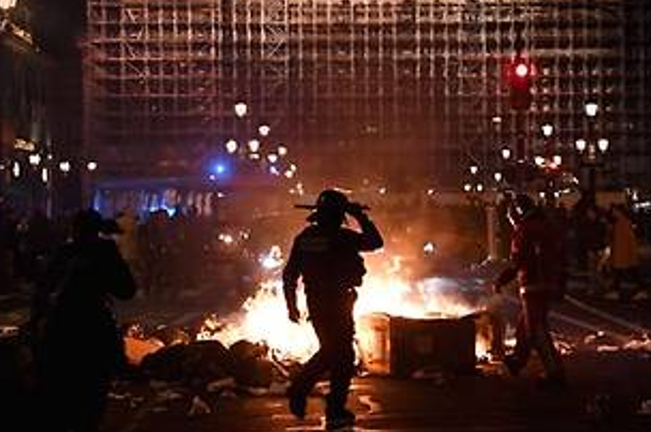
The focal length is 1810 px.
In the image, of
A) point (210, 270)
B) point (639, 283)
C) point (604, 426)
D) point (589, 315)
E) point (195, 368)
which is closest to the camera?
point (604, 426)

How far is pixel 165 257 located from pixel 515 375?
22.6 metres

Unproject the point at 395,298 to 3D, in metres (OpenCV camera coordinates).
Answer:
(1.10, 1.30, 28.60)

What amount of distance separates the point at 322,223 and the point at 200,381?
3.62m

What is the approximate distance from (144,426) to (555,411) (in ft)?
11.1

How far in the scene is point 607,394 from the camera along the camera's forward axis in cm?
1638

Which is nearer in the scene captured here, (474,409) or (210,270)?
(474,409)

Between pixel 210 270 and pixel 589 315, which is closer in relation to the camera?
pixel 589 315

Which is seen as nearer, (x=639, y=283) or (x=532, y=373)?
(x=532, y=373)

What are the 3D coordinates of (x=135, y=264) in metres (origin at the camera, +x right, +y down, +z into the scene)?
(-4.15, 1.06, 39.81)

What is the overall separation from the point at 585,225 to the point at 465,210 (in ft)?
67.8

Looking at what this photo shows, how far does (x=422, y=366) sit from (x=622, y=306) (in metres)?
15.0

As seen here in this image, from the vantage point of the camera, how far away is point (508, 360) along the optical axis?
17.9 meters

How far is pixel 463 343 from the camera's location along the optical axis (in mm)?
18007

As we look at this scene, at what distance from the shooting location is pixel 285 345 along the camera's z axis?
21134 millimetres

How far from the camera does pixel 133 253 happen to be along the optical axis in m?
39.3

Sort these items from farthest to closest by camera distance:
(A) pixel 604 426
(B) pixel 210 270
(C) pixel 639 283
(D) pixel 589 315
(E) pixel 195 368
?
(B) pixel 210 270
(C) pixel 639 283
(D) pixel 589 315
(E) pixel 195 368
(A) pixel 604 426

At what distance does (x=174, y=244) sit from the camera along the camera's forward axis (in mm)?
40102

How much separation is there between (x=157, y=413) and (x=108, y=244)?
526cm

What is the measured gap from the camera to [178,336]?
19.9 metres

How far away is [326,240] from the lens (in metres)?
13.5

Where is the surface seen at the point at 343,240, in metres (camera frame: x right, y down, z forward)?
(0.14, 0.18, 13.55)

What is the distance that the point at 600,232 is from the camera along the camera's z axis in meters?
38.6
